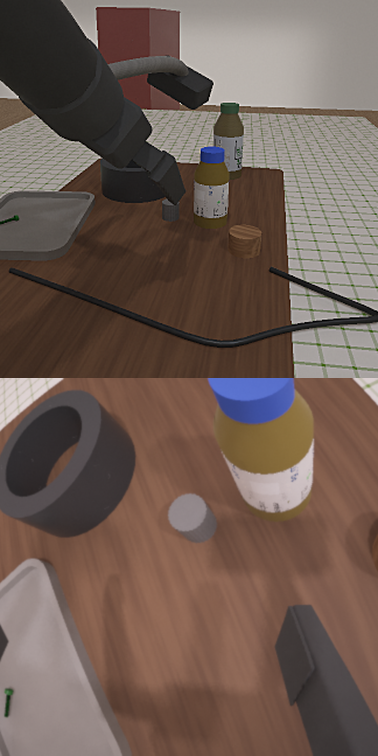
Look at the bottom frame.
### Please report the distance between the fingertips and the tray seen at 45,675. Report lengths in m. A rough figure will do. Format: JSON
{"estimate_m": 0.15}

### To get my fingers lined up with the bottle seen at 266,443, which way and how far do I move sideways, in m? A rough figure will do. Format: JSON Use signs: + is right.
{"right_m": 0.05}

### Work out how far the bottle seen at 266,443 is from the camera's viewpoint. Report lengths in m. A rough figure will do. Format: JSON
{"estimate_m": 0.11}

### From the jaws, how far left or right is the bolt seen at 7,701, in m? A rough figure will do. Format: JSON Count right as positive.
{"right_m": -0.12}

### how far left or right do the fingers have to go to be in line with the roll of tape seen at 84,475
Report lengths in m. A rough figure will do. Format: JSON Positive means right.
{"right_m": -0.04}

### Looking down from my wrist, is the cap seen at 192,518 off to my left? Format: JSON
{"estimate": false}

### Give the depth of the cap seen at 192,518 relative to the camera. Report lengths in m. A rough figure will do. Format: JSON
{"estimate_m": 0.17}

